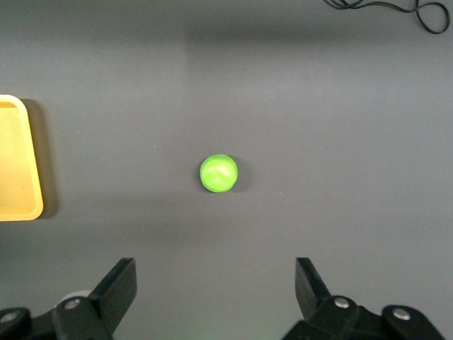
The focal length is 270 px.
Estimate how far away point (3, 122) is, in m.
0.578
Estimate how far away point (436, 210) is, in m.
0.612
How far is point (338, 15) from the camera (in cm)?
53.7
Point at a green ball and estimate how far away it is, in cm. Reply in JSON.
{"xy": [219, 168], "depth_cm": 52.7}
